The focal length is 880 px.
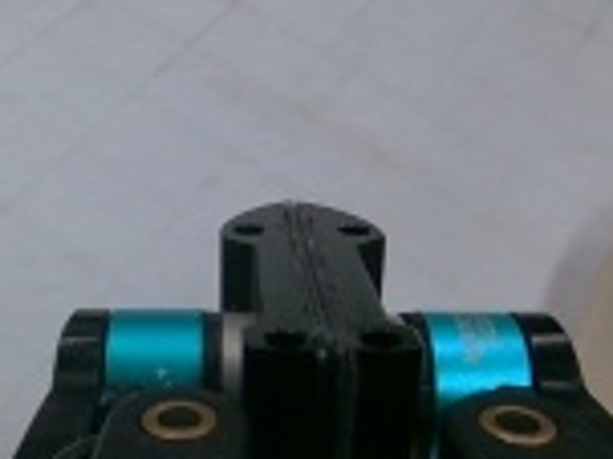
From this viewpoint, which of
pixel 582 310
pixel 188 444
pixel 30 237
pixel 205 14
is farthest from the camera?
pixel 205 14

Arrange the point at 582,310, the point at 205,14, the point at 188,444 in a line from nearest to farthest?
the point at 188,444
the point at 582,310
the point at 205,14

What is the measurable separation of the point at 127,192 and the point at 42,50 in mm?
40

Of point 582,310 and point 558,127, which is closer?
point 582,310

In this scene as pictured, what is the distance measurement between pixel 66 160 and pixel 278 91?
0.049 metres

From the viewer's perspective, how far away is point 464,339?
8.0cm

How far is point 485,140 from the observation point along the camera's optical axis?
19.6cm

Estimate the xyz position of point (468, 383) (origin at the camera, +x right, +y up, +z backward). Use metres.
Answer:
(0.014, -0.013, -0.079)

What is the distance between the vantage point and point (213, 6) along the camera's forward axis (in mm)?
198

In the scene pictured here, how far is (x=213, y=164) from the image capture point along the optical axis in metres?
0.169

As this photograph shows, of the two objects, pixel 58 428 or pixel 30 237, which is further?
pixel 30 237

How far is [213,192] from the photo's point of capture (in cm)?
16.4

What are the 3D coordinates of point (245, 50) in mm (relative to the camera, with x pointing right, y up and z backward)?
(-14, 39, -191)

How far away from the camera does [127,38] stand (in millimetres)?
183

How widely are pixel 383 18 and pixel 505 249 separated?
6.7 centimetres

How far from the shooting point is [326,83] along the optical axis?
0.631 feet

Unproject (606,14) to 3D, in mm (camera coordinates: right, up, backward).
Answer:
(77, 56, -241)

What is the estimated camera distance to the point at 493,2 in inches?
9.05

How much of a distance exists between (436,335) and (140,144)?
0.326 ft

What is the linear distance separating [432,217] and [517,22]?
0.075 metres

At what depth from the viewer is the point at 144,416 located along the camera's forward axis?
6.7 centimetres

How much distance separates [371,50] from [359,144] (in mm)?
31
